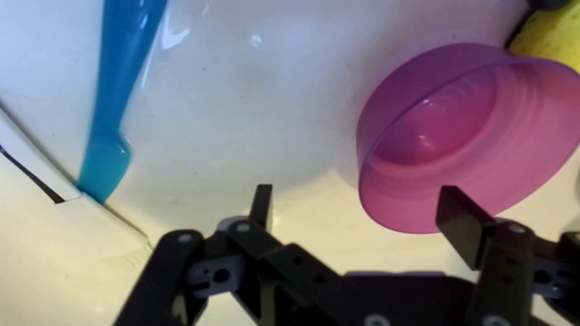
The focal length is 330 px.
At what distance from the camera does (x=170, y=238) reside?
107 mm

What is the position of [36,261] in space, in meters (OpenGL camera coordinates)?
(-0.184, -0.070, -0.240)

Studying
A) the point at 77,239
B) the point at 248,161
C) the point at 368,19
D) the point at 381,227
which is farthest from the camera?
the point at 381,227

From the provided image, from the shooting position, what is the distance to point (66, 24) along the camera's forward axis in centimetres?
13.8

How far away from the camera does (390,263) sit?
0.319 m

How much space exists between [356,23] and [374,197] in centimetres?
10.3

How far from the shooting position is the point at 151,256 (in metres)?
0.101

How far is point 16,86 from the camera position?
153mm

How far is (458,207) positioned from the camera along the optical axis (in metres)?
0.143

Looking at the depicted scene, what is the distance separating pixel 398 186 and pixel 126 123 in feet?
0.552

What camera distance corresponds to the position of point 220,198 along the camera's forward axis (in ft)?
0.737

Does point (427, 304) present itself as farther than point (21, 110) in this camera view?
No

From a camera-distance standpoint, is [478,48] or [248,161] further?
[248,161]

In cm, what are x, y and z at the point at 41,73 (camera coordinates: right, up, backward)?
(-11.4, 4.1, -15.0)

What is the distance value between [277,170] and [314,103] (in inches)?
2.10

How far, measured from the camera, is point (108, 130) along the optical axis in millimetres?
176

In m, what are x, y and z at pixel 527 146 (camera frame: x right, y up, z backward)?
(0.133, 0.010, -0.190)

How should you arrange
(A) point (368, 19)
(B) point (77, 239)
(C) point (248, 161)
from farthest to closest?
(B) point (77, 239)
(C) point (248, 161)
(A) point (368, 19)

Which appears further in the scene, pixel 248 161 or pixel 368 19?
pixel 248 161

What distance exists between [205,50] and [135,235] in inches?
5.79

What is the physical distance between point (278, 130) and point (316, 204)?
75 millimetres

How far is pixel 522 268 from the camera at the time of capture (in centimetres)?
8.9

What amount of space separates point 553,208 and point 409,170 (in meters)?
0.171
